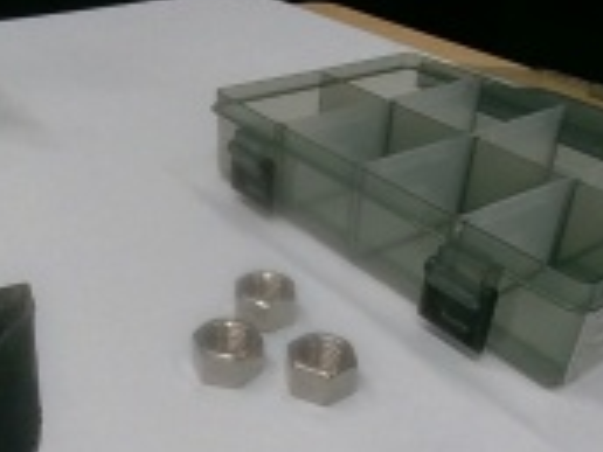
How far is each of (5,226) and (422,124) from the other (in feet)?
0.607

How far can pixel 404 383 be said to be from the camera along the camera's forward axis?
9.56 inches

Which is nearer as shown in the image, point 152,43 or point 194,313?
point 194,313

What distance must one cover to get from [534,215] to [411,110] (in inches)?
3.45

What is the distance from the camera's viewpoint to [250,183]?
334 mm

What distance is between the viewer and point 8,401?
3.16 inches

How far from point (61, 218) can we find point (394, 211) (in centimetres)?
14.4

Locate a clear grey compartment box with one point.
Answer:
(499,190)

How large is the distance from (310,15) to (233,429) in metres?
0.493

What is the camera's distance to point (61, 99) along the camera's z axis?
0.449 meters

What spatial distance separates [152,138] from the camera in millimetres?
408

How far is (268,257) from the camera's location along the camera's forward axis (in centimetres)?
30.6

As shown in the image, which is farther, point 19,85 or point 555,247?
point 19,85

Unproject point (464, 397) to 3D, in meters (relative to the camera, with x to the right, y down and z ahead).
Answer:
(0.051, 0.054, 0.238)

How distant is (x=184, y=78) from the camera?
0.494 metres

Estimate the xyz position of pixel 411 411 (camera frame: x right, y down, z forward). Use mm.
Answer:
(33, 57, 231)

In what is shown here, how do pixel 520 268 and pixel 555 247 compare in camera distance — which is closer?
pixel 520 268

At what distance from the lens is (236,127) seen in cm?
34.0
